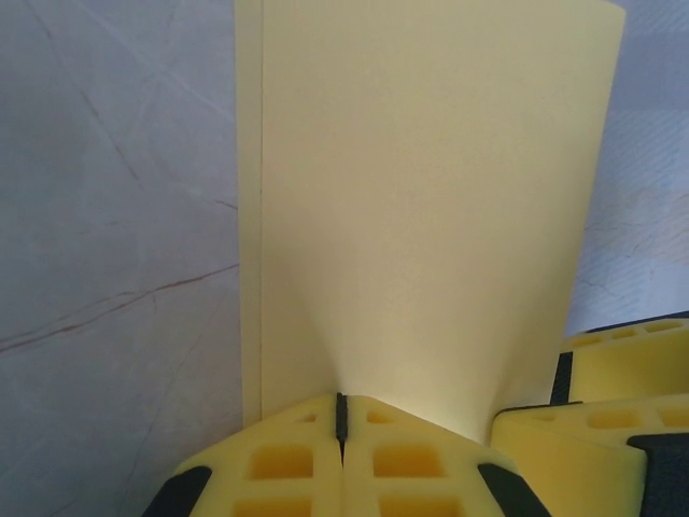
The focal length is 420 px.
**Less than 5 cm from the camera: is that where the surface at (553, 419) is? Yes or no?**
no

**How far does the camera sit from the surface at (448, 269)? In centimeters, please.**
about 10.2 cm

**Find out if the surface at (286, 221) is farther than 5 cm from the camera
Yes or no?**
yes

**Under 4.2 cm from the camera, the surface at (312, 373)? Yes or no?**
no

